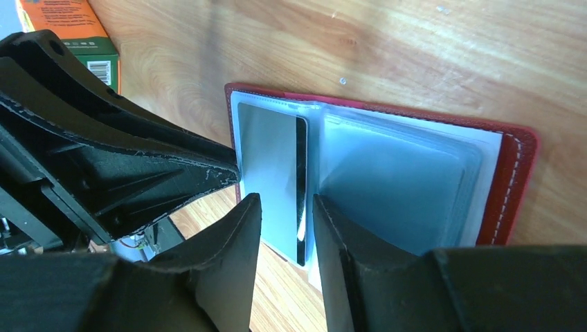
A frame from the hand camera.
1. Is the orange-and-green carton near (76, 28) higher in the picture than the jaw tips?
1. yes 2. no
1.
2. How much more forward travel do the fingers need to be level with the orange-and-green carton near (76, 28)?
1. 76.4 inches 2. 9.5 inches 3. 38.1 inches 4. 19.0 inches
2.
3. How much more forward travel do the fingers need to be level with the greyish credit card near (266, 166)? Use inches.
1.0 inches.
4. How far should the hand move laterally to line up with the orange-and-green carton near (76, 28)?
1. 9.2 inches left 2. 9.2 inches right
1.
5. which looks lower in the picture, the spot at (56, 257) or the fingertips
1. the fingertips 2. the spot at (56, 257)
2.
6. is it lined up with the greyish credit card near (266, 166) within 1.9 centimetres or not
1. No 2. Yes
2.
